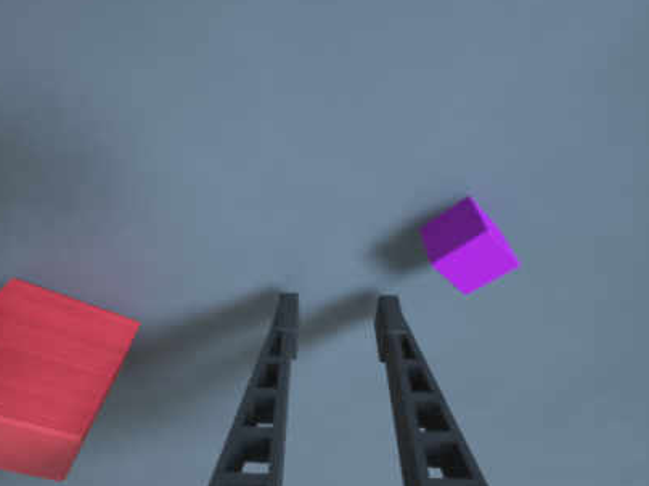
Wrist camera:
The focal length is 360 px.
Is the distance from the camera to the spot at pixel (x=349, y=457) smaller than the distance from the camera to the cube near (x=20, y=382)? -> No
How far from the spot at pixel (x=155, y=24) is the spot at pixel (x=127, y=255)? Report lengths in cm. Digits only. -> 8.5
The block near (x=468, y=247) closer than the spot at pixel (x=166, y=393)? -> Yes
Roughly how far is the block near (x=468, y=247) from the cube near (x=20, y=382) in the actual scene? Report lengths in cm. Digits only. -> 15.9
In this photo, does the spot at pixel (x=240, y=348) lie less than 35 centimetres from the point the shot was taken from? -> Yes
